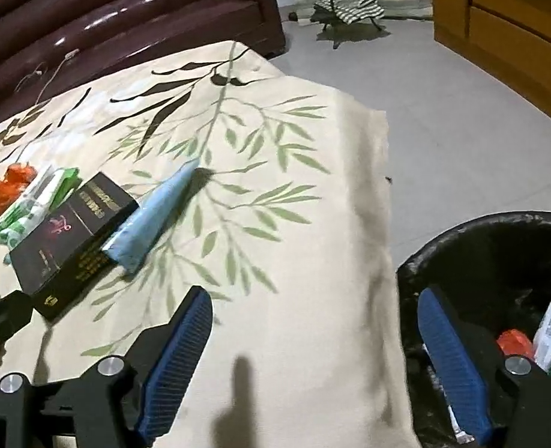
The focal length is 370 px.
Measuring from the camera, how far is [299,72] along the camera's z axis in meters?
1.644

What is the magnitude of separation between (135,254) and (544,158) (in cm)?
119.2

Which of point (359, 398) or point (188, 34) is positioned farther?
point (188, 34)

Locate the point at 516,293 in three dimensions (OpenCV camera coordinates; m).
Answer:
(0.234, 0.073, 0.304)

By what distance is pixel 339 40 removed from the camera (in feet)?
5.999

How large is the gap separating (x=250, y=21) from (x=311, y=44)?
402 millimetres

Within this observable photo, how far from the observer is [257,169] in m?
0.218

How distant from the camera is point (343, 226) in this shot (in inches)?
7.04

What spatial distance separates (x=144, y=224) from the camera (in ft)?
0.653

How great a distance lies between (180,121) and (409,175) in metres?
0.879

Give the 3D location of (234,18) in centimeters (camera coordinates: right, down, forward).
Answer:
(-21.8, -98.3, 159.4)

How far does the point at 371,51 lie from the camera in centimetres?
165.5

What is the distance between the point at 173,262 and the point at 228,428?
91 mm

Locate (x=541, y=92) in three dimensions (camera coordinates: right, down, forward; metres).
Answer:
(0.958, -0.471, 1.027)

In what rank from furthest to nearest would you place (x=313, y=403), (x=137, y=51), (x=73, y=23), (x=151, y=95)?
(x=73, y=23), (x=137, y=51), (x=151, y=95), (x=313, y=403)

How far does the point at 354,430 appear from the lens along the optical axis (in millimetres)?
115

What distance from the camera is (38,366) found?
0.524 feet

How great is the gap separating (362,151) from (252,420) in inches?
6.95

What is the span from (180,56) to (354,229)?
0.401 meters

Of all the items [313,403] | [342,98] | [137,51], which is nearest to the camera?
[313,403]

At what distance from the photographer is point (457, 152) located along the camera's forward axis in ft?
3.433

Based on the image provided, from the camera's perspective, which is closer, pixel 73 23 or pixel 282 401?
pixel 282 401

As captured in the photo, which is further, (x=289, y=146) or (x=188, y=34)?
(x=188, y=34)
